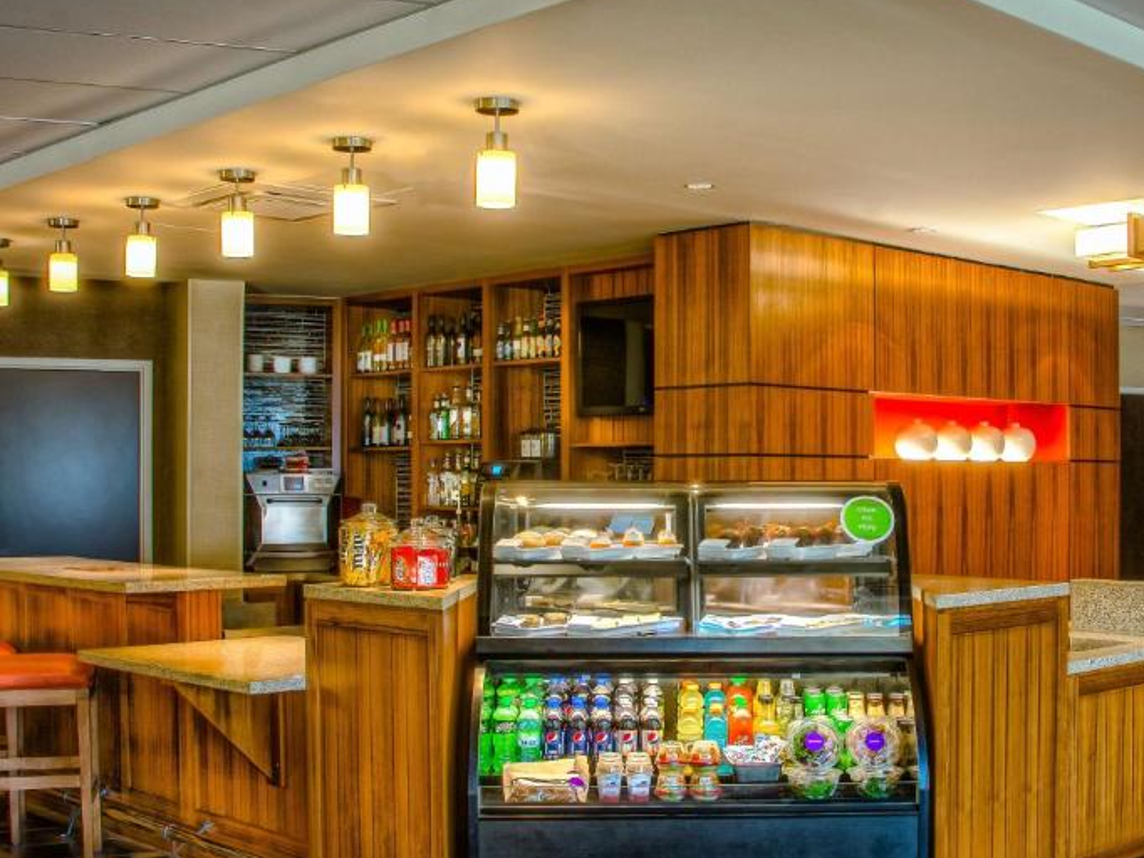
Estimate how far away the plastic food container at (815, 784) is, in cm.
433.6
